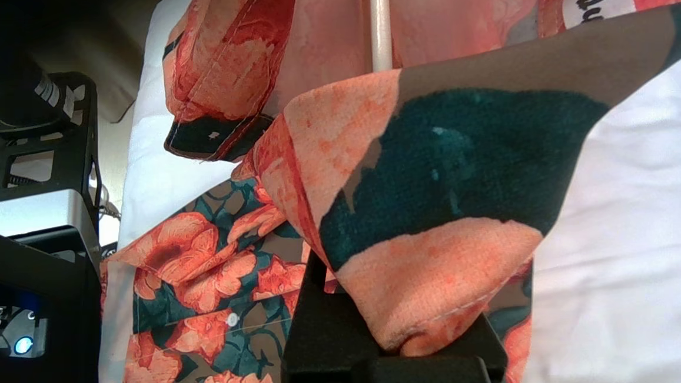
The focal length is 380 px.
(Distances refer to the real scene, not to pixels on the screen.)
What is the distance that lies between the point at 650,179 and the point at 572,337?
0.507 ft

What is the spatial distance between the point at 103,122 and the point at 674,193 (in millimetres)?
1484

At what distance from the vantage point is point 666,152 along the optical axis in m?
0.33

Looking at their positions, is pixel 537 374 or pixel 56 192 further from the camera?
pixel 56 192

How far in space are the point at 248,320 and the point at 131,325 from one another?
0.14 m

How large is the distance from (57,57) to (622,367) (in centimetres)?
136.0

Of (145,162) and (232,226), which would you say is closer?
(232,226)

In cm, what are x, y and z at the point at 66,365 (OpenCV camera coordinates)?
(-28.8, 18.3, 38.9)

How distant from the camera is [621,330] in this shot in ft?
0.94

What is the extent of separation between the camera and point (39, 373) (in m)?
0.36

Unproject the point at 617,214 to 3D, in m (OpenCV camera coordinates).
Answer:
(0.235, 0.020, 0.321)

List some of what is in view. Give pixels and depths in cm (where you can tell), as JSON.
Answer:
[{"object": "bed", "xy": [634, 241], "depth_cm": 30.9}, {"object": "shirt", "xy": [428, 212]}, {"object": "hanger", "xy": [381, 23]}]

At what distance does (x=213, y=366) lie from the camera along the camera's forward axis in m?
0.35

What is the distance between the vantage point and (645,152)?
13.19 inches

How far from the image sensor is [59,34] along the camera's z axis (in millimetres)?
997

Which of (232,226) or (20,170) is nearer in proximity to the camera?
(232,226)

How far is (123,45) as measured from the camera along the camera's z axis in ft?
3.61

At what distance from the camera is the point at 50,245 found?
47.1cm
